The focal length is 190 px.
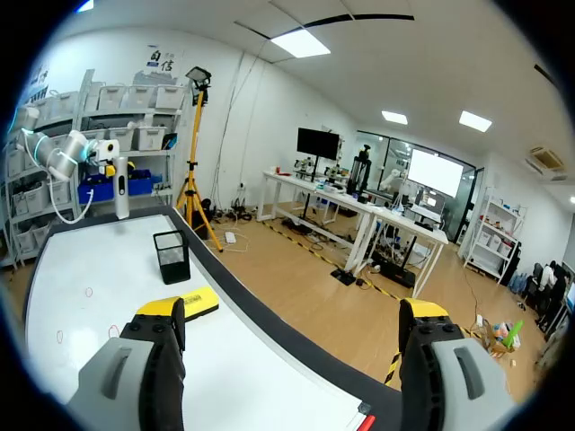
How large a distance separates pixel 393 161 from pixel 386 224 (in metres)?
3.335

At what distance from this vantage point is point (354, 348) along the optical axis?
3.408 ft

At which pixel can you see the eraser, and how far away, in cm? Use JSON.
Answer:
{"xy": [196, 303], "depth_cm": 30.0}

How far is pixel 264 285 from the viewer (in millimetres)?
1545

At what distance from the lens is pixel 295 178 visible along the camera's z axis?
2.633m

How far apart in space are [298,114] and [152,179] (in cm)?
292.6

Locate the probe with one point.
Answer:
(121, 189)

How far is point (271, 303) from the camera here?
53.76 inches

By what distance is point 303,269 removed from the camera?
1884 mm

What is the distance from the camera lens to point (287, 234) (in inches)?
101.58

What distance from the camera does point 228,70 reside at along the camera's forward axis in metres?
2.013

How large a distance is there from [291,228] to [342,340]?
1.864 metres

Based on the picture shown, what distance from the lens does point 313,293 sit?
1570 mm

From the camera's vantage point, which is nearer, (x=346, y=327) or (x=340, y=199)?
(x=346, y=327)

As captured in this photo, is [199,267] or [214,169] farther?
[214,169]

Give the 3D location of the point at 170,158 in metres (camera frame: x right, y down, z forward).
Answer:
(-1.433, -0.719, 1.811)

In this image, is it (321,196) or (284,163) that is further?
(284,163)

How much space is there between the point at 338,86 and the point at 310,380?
4.159 meters

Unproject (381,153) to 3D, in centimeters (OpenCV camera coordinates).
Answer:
(271.4, -199.6, 506.8)
